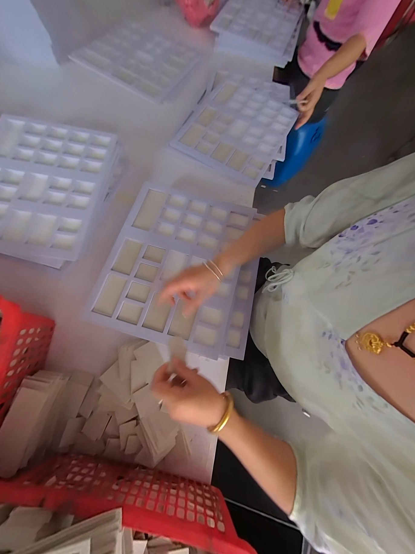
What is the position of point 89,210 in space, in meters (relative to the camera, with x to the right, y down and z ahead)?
(-0.336, -0.191, 0.499)

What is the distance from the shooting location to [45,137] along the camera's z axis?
531 mm

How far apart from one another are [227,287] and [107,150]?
55.0 centimetres

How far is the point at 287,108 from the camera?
27.31 inches

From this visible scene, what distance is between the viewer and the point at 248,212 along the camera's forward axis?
0.541m

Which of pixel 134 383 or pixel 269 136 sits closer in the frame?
pixel 134 383

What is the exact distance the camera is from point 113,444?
40.0cm

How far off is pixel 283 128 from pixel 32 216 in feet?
2.962

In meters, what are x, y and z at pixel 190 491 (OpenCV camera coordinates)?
(-0.036, 0.446, 0.364)

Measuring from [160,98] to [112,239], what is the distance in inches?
24.56

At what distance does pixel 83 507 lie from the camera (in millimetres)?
268

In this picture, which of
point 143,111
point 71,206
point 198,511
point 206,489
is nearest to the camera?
point 198,511

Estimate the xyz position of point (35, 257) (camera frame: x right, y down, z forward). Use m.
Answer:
(-0.442, -0.051, 0.448)

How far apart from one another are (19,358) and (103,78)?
1030mm

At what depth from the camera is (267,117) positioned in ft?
2.257

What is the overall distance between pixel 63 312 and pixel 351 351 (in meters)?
0.637

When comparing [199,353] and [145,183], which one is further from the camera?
[145,183]

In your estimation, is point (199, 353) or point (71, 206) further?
point (71, 206)

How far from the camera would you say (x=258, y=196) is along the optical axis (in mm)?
1621

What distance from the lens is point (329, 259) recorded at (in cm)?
25.6

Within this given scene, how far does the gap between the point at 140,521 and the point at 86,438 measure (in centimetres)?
24.8

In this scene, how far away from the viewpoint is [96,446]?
0.419 meters

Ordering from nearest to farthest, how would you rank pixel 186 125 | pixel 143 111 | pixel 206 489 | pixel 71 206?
1. pixel 206 489
2. pixel 71 206
3. pixel 186 125
4. pixel 143 111
